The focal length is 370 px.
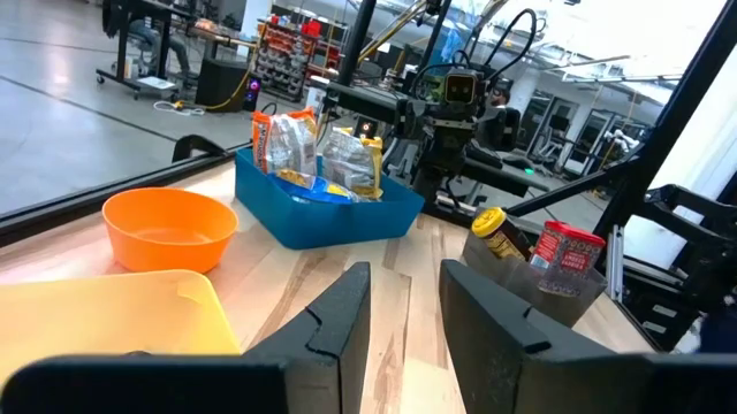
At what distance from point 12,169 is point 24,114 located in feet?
3.213

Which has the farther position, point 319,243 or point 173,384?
point 319,243

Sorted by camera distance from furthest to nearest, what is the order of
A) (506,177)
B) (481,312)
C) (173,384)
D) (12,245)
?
1. (506,177)
2. (12,245)
3. (481,312)
4. (173,384)

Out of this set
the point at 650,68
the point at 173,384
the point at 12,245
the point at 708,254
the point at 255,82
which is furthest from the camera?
the point at 255,82

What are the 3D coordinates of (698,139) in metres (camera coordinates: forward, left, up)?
(2.401, -2.126, 0.464)

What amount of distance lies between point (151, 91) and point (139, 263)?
168.10 inches

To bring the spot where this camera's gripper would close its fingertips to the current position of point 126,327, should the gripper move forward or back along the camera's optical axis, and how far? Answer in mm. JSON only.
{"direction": "forward", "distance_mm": 136}

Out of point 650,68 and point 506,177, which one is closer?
point 506,177

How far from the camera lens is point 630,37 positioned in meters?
3.412

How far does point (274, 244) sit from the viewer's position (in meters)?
0.464

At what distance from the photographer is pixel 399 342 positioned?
1.201ft

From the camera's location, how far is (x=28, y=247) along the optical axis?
0.322 metres

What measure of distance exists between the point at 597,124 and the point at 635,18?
3.160 ft

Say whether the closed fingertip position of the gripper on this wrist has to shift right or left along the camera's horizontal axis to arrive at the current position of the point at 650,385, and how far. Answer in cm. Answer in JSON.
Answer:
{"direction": "right", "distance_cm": 1.7}

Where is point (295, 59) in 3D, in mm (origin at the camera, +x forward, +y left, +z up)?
(4209, 864, 1720)

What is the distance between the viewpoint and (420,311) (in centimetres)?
43.0

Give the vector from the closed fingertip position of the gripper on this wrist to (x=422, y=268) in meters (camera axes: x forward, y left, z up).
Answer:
(0.422, -0.061, -0.063)

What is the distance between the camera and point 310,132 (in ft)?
1.891

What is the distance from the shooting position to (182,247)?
0.325 metres

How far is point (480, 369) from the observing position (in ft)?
0.247

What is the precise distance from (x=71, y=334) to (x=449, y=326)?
250 millimetres

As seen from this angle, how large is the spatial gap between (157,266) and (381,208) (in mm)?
292

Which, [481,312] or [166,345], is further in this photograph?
[166,345]

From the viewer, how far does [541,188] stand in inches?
46.68

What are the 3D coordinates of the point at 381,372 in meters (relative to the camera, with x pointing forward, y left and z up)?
(0.323, -0.009, -0.140)

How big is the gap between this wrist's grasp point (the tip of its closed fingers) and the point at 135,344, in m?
0.237

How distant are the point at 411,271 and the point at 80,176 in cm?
236.4
